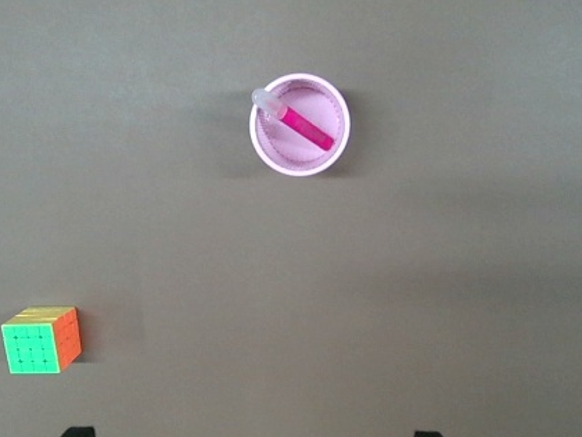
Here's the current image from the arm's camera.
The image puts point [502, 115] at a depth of 0.569 m.
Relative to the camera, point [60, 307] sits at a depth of 0.633 m.
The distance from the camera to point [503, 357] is 0.614 m.
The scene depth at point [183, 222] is 0.608 m.
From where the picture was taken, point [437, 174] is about 0.583 m away.
